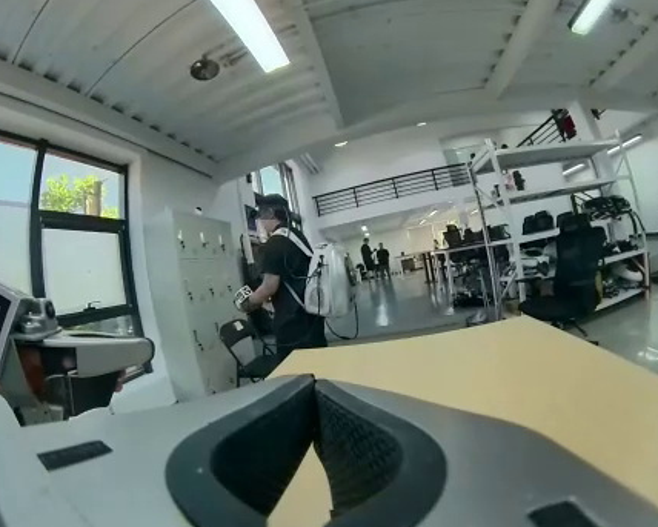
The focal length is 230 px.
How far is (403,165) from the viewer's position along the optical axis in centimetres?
448.2

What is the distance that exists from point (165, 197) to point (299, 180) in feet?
9.942

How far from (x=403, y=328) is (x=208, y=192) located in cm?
289.8

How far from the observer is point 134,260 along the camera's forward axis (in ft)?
5.955

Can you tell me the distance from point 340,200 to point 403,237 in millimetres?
1565

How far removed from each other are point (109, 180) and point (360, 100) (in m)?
2.754

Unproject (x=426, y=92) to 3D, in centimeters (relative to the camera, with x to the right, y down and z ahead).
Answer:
(110.3, -191.1, 217.5)

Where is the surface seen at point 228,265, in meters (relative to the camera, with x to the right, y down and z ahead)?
(-1.056, 0.015, 2.323)

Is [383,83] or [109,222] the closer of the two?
[109,222]

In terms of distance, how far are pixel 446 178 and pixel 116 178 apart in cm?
531.1

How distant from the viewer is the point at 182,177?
7.749 feet

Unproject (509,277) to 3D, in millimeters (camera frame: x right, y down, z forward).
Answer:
(1733, 129, 1926)

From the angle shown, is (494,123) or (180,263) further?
(494,123)

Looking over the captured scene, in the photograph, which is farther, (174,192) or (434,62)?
(174,192)

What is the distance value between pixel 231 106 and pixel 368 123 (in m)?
1.459

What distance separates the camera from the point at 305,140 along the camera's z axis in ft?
8.213

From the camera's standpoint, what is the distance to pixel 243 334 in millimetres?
1863

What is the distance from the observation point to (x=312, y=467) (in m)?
0.330

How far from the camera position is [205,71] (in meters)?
1.094

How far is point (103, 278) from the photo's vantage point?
1593 mm

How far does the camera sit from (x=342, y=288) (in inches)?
50.28

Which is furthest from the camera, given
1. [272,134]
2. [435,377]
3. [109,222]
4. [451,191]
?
[451,191]

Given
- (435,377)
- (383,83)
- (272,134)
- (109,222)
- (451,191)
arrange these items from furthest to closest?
(451,191)
(272,134)
(383,83)
(109,222)
(435,377)
